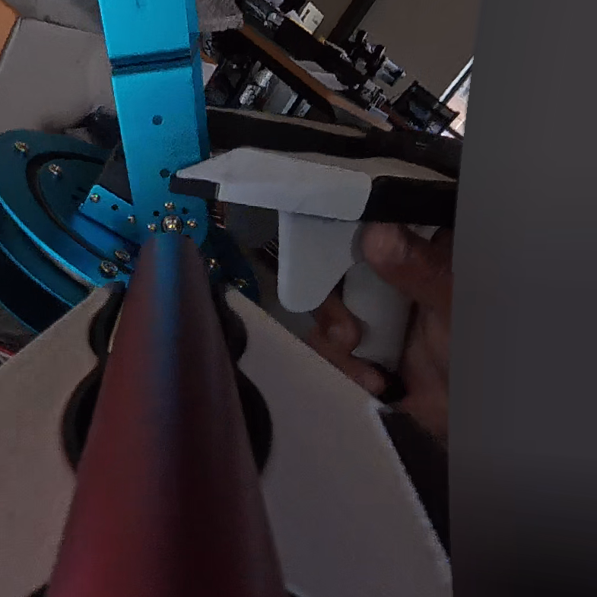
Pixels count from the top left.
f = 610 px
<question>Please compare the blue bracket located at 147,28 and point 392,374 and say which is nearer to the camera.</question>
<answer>Between the blue bracket located at 147,28 and point 392,374, the one closer to the camera is the blue bracket located at 147,28.</answer>
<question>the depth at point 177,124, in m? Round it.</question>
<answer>From the lens, point 177,124 is about 0.20 metres away.</answer>
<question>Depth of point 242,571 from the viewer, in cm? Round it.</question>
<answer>Point 242,571 sits 5 centimetres from the camera.</answer>
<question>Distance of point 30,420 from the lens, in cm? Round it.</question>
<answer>The estimated depth of point 30,420 from the camera is 8 centimetres.</answer>
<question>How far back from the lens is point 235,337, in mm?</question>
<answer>Point 235,337 lies at roughly 121 millimetres from the camera.</answer>
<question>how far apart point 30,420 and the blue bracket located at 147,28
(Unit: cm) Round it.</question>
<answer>Taking depth into account, point 30,420 and the blue bracket located at 147,28 are 14 centimetres apart.</answer>
